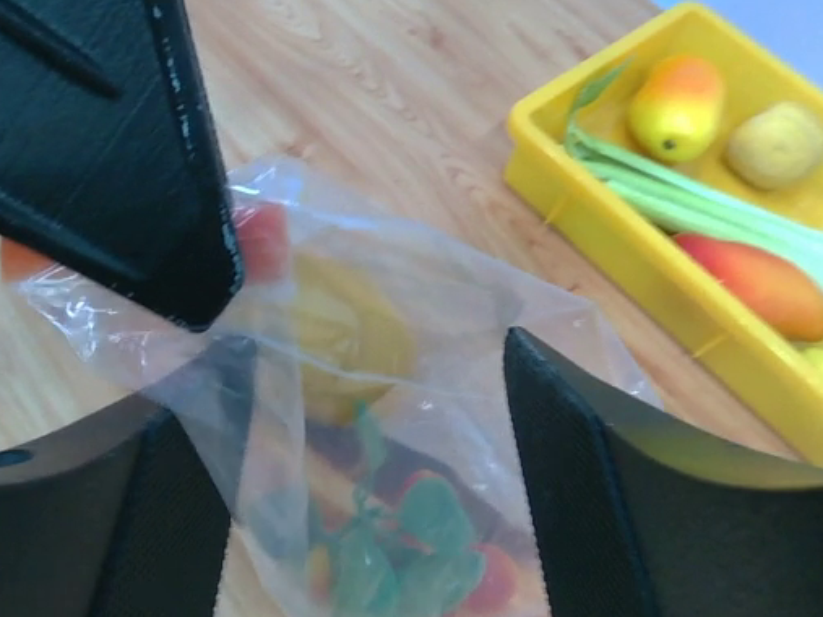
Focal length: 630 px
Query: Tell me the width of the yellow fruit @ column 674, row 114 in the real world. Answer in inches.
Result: 2.6
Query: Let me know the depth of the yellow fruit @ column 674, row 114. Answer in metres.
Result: 0.439
